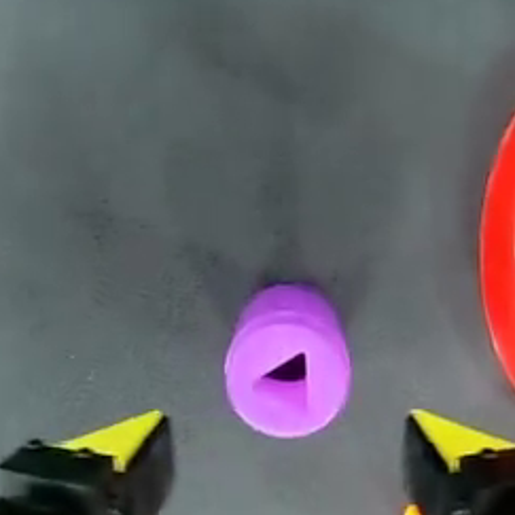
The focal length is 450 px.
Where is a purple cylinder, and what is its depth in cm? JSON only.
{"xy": [289, 363], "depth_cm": 10.4}
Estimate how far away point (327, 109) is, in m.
0.149
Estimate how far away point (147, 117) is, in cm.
14.7
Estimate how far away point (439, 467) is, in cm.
8.4
